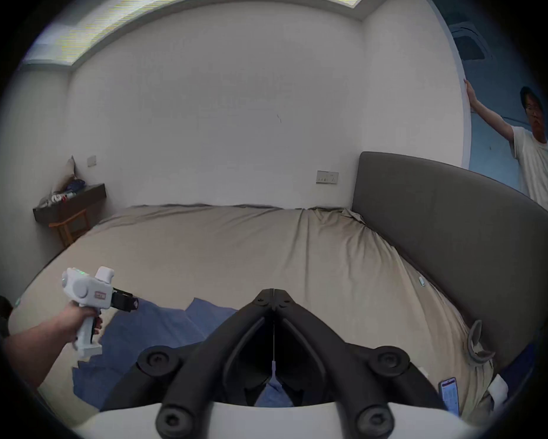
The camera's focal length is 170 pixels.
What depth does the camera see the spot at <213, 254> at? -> 671 millimetres.
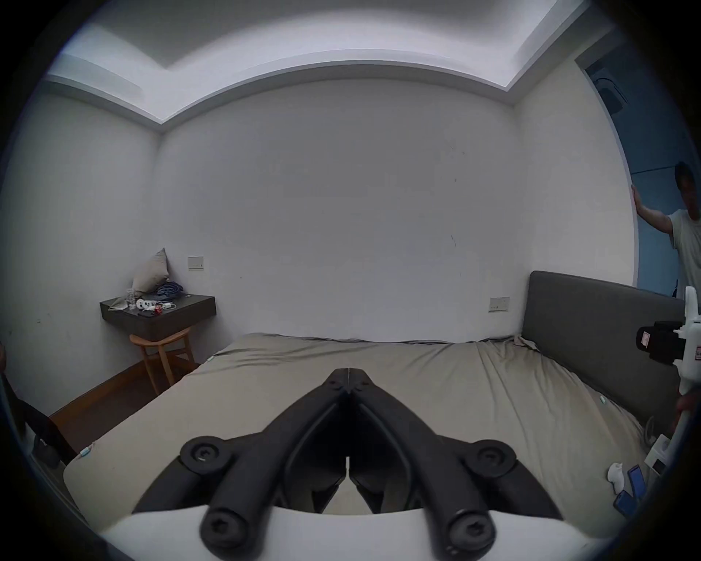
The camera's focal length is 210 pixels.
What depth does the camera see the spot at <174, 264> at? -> 1294 millimetres.
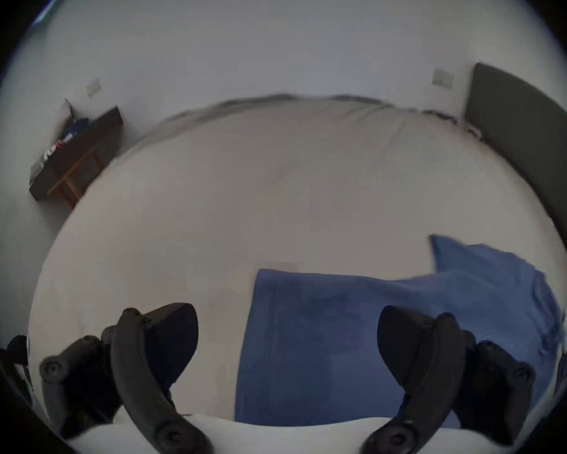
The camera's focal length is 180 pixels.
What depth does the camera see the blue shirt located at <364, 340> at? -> 136 millimetres.
